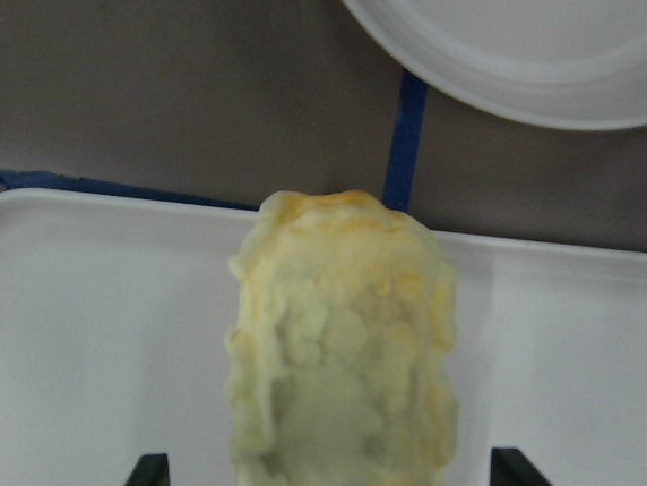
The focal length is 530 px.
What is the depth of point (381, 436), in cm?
14.9
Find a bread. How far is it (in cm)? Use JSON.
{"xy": [337, 374], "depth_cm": 14.7}
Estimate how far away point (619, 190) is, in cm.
19.6
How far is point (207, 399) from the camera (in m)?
0.189
